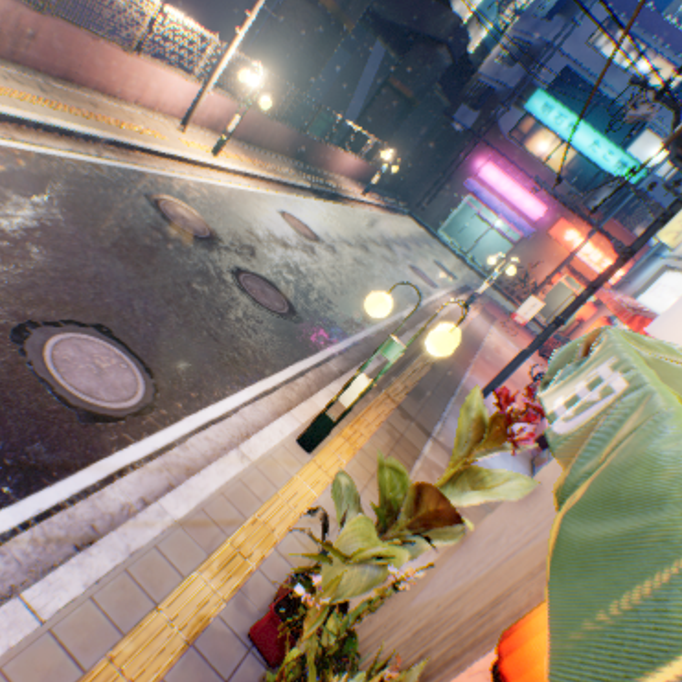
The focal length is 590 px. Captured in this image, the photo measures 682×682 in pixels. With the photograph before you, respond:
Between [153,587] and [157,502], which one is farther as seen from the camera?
[157,502]

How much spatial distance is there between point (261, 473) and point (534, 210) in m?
34.0

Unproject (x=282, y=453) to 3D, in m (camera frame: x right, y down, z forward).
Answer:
(-0.67, 1.23, 6.36)

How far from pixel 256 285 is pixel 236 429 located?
439cm

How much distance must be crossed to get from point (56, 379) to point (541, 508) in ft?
13.6

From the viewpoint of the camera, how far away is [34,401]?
4796mm

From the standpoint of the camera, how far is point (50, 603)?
3.38m

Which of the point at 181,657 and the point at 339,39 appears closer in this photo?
the point at 181,657

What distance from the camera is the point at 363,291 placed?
15.1 m

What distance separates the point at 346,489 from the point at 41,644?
7.45ft

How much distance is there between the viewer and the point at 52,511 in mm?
4111

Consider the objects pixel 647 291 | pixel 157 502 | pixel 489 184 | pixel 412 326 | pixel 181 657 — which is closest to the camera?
pixel 181 657

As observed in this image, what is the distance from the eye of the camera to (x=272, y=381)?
26.2 ft

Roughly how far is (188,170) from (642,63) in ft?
102

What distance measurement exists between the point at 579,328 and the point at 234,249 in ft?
64.4

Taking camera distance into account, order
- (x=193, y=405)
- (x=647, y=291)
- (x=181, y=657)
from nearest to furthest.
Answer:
(x=181, y=657) < (x=193, y=405) < (x=647, y=291)

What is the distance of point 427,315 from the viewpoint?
17809 millimetres

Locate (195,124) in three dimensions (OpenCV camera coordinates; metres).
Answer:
(-4.06, -5.97, 16.00)

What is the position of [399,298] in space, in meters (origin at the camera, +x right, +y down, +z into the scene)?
(1.62, -1.21, 17.19)

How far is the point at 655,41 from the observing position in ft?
109

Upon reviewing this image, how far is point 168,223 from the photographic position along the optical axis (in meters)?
9.92

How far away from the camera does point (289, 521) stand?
18.2ft

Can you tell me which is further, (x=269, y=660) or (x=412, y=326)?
(x=412, y=326)
